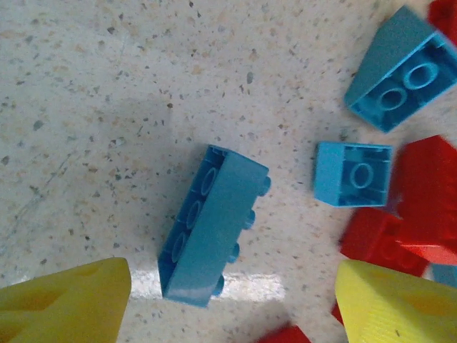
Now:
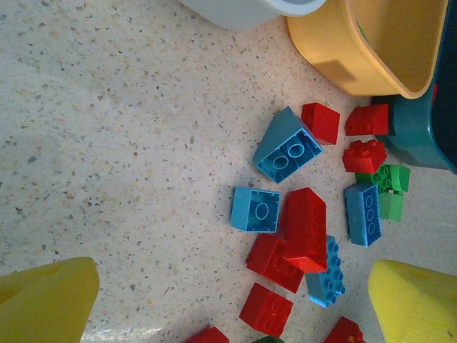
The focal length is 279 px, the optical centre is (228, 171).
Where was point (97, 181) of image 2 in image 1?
[123, 146]
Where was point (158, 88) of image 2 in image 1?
[191, 4]
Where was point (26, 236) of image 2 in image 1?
[48, 219]
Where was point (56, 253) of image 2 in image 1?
[87, 238]
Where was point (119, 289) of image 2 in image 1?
hidden
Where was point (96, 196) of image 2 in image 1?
[125, 166]
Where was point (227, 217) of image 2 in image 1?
[309, 185]
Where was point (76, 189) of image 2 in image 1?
[99, 159]
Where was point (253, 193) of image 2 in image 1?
[346, 149]
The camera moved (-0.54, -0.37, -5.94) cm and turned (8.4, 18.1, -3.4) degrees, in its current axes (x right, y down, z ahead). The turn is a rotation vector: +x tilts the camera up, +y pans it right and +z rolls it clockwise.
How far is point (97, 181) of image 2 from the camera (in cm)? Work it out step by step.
Match in image 1: (123, 146)
Lens distortion: small
Without the rotation = (123, 146) rotated by (-8.4, -18.1, 3.4) degrees = (6, 176)
Parallax in x = 6 − 97 = -91 px
Pixels from centre = 6 − 228 = -222 px
Depth = (focal length × move right − pixels from centre × move ahead) ÷ parallax = (279 × (-0.54) − (-222) × (-5.94)) ÷ (-91) = (-150.66 − 1318.68) ÷ (-91) = -1469.34 ÷ (-91) = 16.1 cm
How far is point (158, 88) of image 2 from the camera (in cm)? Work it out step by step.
Match in image 1: (191, 4)
Lens distortion: small
Without the rotation = (191, 4) rotated by (-8.4, -18.1, 3.4) degrees = (110, 39)
Parallax in y = 39 − 88 = -49 px
Pixels from centre = 39 − 171 = -132 px
Depth = (focal length × move down − pixels from centre × move ahead) ÷ parallax = (279 × (-0.37) − (-132) × (-5.94)) ÷ (-49) = (-103.23 − 784.08) ÷ (-49) = -887.31 ÷ (-49) = 18.1 cm
